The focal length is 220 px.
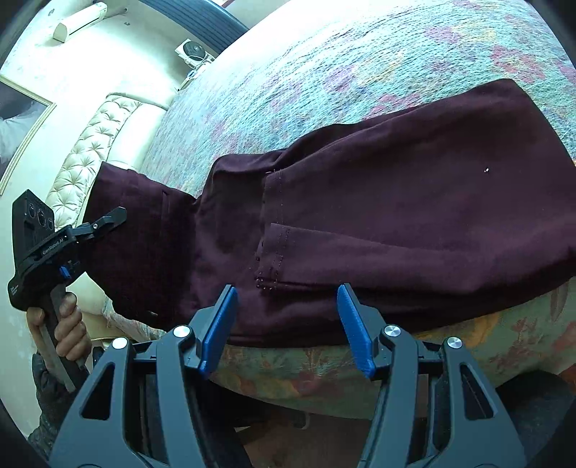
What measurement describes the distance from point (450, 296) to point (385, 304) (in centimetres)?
4.0

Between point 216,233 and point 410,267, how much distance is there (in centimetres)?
21.0

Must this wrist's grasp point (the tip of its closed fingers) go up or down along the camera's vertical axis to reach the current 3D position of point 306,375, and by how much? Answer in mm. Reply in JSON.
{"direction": "down", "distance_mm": 76}

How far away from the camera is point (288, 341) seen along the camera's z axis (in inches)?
6.19

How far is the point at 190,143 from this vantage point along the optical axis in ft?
1.713

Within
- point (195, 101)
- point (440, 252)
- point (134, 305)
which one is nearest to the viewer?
point (440, 252)

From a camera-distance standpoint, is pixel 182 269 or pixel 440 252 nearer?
pixel 440 252

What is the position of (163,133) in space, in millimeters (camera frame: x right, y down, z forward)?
(-717, -576, 1020)

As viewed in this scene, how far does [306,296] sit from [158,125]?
65.29 inches

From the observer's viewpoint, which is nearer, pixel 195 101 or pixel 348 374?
pixel 348 374

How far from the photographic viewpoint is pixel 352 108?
19.7 centimetres

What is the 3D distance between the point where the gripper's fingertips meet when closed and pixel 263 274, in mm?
47

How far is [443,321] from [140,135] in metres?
1.687

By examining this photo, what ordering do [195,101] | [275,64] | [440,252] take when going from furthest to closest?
[195,101]
[275,64]
[440,252]

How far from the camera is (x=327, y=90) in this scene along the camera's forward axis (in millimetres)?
233

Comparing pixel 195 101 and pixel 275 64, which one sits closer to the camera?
pixel 275 64

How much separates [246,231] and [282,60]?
389 millimetres

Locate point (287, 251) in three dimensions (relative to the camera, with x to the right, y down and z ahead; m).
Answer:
(-0.001, 0.013, 0.167)

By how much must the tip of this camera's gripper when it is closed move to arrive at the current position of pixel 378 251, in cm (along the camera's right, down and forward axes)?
(5.5, -2.6, 0.0)

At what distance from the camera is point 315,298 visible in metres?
0.145

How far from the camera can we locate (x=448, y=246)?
107mm

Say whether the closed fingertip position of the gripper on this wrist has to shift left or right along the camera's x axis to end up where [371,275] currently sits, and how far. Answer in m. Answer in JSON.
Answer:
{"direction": "right", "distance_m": 0.048}

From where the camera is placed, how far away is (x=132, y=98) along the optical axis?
114.3 cm

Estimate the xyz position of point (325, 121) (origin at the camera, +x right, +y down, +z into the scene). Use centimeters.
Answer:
(4.0, -12.3, 21.7)

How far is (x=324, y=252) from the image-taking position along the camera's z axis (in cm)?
15.0

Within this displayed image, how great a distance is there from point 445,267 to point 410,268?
2.2cm

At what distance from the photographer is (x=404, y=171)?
13.7cm
